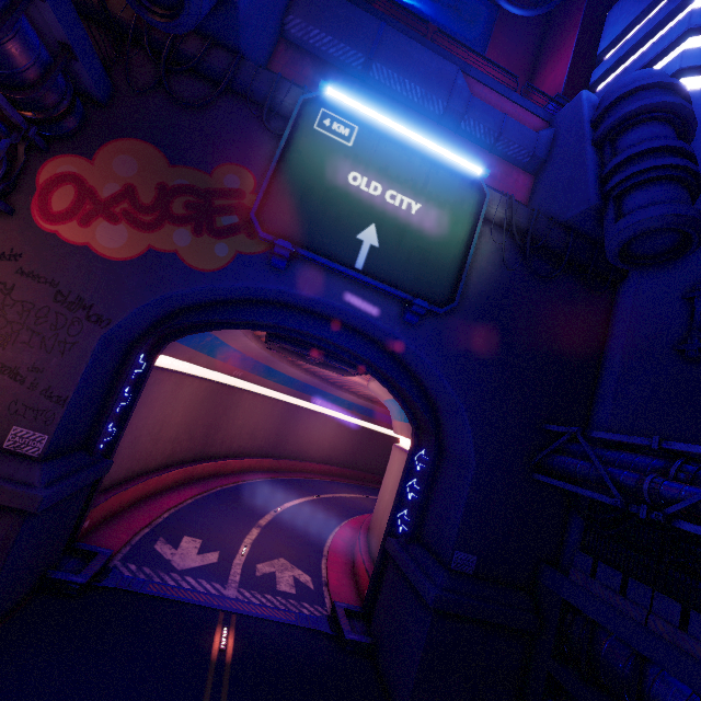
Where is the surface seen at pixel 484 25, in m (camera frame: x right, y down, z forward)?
(11.02, -26.68, 28.80)

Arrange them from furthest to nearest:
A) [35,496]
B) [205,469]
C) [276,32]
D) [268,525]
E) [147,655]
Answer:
[205,469] → [268,525] → [276,32] → [147,655] → [35,496]

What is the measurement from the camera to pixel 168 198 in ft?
37.1

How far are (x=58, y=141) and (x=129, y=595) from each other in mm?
15447

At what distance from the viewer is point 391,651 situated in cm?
1296

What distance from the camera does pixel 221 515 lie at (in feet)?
74.3

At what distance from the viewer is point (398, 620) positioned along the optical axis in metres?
13.3

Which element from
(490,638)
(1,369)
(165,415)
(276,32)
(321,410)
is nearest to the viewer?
(1,369)

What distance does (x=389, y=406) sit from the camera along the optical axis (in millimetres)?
24328

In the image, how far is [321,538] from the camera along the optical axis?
24.6 metres

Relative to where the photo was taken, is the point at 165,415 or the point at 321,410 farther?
the point at 321,410

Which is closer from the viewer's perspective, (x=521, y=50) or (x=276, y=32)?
(x=276, y=32)

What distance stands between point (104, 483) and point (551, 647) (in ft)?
64.1

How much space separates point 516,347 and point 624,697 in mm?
10781

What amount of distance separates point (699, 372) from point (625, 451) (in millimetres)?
4557

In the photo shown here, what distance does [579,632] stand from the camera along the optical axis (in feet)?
37.5

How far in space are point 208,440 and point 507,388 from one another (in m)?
23.9

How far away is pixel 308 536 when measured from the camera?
950 inches

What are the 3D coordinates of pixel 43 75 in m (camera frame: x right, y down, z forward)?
(-7.89, -7.07, 9.00)

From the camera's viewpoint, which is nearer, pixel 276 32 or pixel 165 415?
pixel 276 32

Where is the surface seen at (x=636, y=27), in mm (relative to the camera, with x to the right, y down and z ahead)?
(17621, -19844, 21562)

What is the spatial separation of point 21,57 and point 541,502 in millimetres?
20633

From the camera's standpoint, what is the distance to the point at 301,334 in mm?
16641
